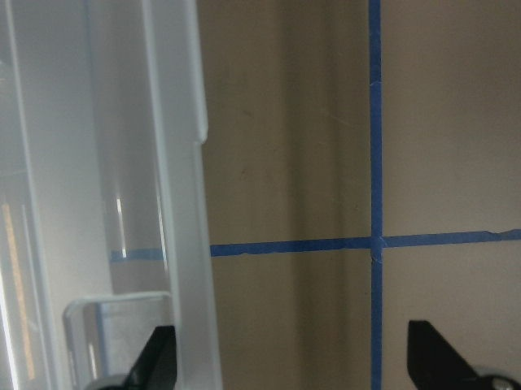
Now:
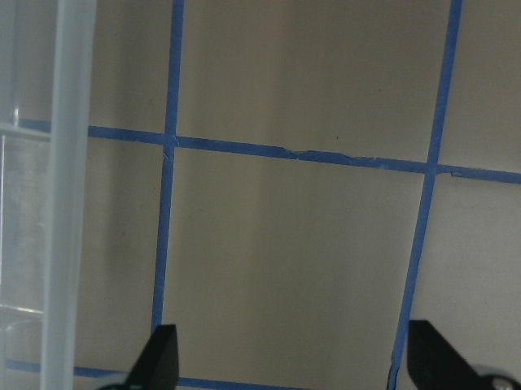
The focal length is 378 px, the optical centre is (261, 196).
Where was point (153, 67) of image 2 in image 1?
[356, 173]
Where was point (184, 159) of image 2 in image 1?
[393, 259]
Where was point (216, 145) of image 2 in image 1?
[423, 240]
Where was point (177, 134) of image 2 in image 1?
[384, 235]
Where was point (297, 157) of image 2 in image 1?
[503, 238]
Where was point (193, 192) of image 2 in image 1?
[404, 291]
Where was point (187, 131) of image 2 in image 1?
[394, 230]
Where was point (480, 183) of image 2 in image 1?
out of view
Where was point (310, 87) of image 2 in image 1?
[509, 169]
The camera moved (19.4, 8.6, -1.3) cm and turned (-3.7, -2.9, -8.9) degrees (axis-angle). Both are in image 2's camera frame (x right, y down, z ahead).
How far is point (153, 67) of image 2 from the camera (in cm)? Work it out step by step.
In image 1: (356, 173)
Lens distortion: small
With the camera's turn undone = (356, 173) rotated by (3.7, 2.9, 8.9) degrees = (381, 165)
Parallax in x = 381 - 153 = 228 px
Pixels from centre = 381 - 261 = 120 px
Depth = (focal length * move right - pixels from centre * move ahead) / parallax = (378 * 19.4 - 120 * (-1.3)) / 228 = (7333.2 - (-156)) / 228 = 7489.2 / 228 = 32.8 cm
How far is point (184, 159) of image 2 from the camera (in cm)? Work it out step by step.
In image 1: (393, 259)
Lens distortion: small
With the camera's turn undone = (393, 259) rotated by (3.7, 2.9, 8.9) degrees = (404, 256)
Parallax in x = 404 - 184 = 220 px
Pixels from centre = 404 - 261 = 143 px
Depth = (focal length * move right - pixels from centre * move ahead) / parallax = (378 * 19.4 - 143 * (-1.3)) / 220 = (7333.2 - (-185.9)) / 220 = 7519.1 / 220 = 34.2 cm
